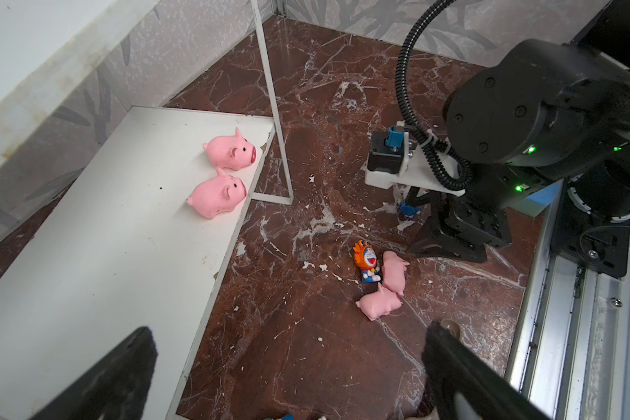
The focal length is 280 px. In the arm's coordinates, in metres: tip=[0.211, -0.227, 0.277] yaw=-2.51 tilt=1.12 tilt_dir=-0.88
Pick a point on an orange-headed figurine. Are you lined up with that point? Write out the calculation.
Orange-headed figurine: at (366, 258)
Spot straight below the gripper: (318, 389)
Offset right in the picture ≈ 0.072 m
Offset up in the picture ≈ 0.127 m
Picture right, in the arm's axes = (cos(yaw), sin(yaw)) = (cos(-2.51), sin(-2.51)) = (-0.807, -0.590)
Picture up, in the arm's axes = (-sin(yaw), cos(yaw)) = (0.590, -0.807)
Move = offset right × picture right + offset up × picture up = 0.072 × (-0.807, -0.590) + 0.127 × (0.590, -0.807) = (0.017, -0.145) m
New position = tip + move = (0.211, -0.227) + (0.017, -0.145) = (0.228, -0.372) m
Length of the move = √(0.017² + (-0.145)²) = 0.146 m
Lined up (within 0.02 m)? 0.146 ≥ 0.02, so no
